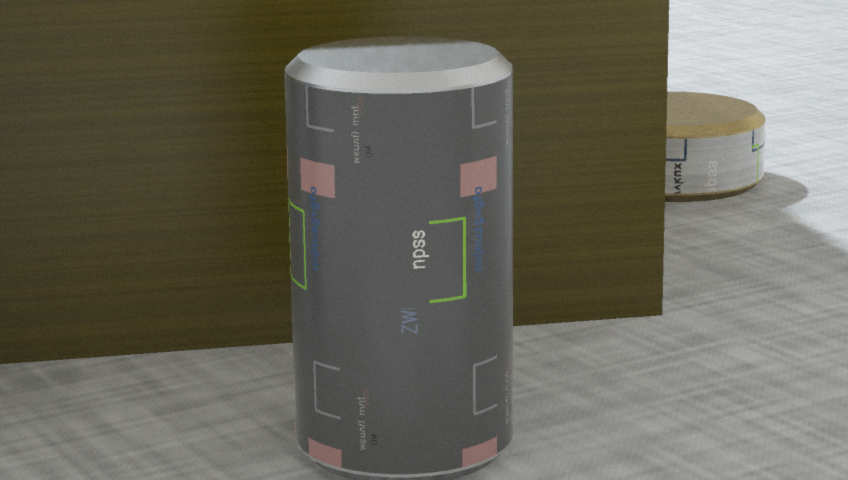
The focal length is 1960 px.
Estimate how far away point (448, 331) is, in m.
0.56
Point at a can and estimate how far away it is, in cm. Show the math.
Pixel: (401, 255)
Edges: (290, 258), (512, 258)
Span in the image = 512 − 290 = 222 px
Actual span ≈ 6.5 cm
Distance from the camera = focal length × actual span ÷ span in the image = 1960 × 6.5 ÷ 222 = 57.4 cm
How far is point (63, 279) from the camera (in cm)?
67.4
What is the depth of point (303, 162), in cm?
55.5
